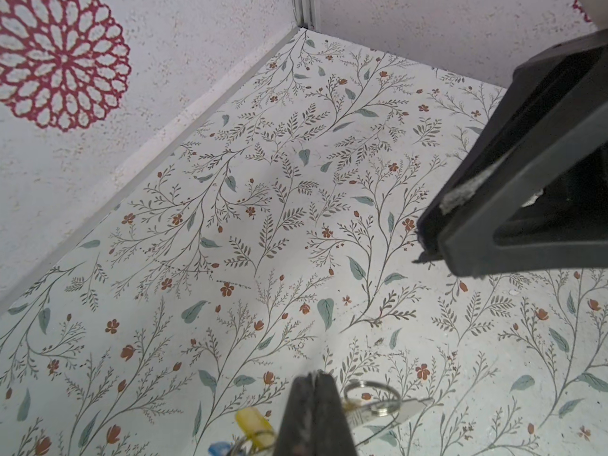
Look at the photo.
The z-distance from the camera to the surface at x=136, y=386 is 36.0 cm.
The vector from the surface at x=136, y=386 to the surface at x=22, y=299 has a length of 21.2 cm.
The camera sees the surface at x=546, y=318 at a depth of 33.7 cm.
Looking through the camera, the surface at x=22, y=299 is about 43.0 cm away.
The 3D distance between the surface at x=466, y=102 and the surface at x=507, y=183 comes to 48.9 cm.
